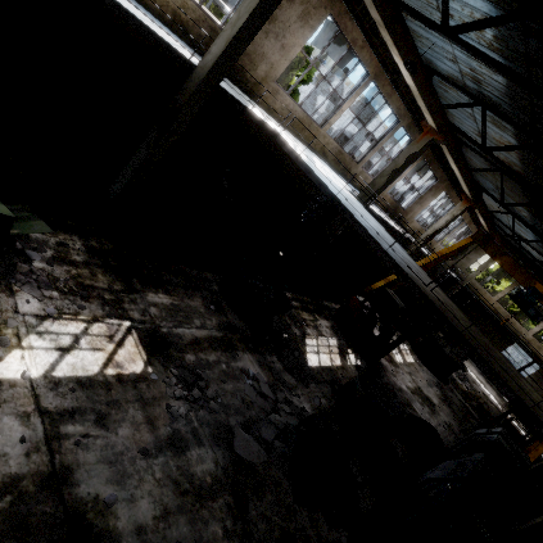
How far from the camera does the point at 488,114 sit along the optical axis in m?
17.3

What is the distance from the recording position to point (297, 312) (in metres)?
15.2

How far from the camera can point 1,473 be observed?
438 centimetres

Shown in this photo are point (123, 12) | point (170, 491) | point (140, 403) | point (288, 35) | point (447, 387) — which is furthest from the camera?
point (447, 387)

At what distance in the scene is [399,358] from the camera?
21.1m

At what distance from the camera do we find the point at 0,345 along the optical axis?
215 inches

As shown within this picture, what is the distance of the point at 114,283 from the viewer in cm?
844

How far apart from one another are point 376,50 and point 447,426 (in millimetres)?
15679

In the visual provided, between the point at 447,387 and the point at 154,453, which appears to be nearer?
the point at 154,453

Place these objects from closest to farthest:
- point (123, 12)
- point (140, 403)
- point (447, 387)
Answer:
point (140, 403) → point (123, 12) → point (447, 387)

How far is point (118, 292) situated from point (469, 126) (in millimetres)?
18853

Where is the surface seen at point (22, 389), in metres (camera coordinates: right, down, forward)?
(-3.43, 1.63, 5.26)

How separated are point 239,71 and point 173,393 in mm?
10641

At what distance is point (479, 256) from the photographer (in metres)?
42.5

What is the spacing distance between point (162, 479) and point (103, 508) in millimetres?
1092

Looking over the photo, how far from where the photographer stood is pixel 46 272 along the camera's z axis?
7.17 m

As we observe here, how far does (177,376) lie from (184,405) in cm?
63

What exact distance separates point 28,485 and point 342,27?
1548cm

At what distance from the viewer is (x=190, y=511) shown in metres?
5.90

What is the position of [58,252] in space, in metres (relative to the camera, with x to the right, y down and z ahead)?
(-4.26, -0.36, 7.81)

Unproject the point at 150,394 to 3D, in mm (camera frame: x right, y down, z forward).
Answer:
(-2141, 2183, 6956)

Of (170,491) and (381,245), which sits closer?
(170,491)

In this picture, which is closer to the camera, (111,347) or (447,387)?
(111,347)
